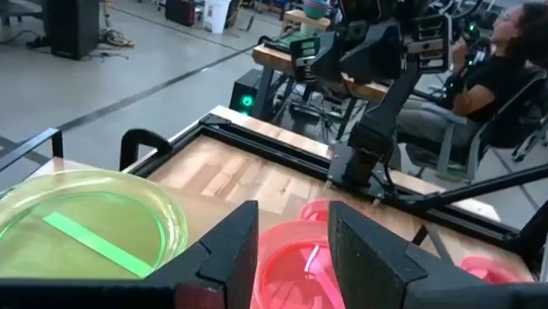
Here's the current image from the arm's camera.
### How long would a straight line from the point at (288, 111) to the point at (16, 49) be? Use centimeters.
256.2 cm

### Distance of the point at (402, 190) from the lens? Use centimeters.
73.3 cm

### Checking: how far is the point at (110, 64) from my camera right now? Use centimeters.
318.6 cm

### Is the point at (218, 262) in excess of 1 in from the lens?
yep

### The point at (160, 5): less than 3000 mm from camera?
nope

